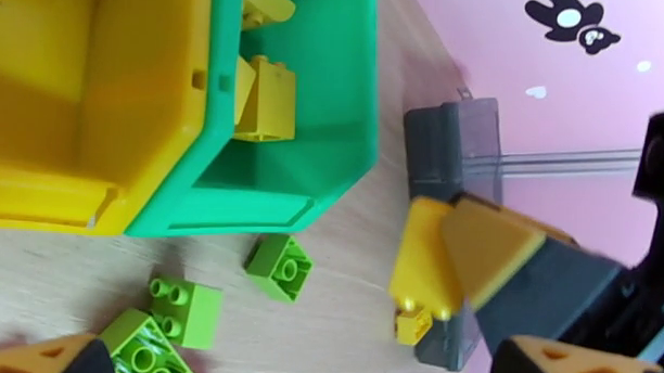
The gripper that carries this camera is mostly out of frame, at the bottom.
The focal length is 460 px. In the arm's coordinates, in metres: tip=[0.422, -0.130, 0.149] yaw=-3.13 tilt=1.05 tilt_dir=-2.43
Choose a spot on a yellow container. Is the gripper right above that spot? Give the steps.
Yellow container: pixel (2, 76)
Spot straight below the gripper: (51, 273)
Gap right in the picture ≈ -0.028 m
Gap up in the picture ≈ 0.083 m
Picture right, in the arm's axes = (cos(yaw), sin(yaw)) = (cos(-3.13), sin(-3.13)) = (-1.000, -0.012)
Picture up, in the arm's axes = (-sin(yaw), cos(yaw)) = (0.012, -1.000)
Move = gap right * picture right + gap up * picture up = -0.028 * (-1.000, -0.012) + 0.083 * (0.012, -1.000) = (0.029, -0.083) m
Target = tip + move = (0.422, -0.130) + (0.029, -0.083) = (0.451, -0.213) m
Length of the move = sqrt(0.029^2 + (-0.083)^2) = 0.088 m
Lined up (within 0.02 m)? 0.088 >= 0.02, so no
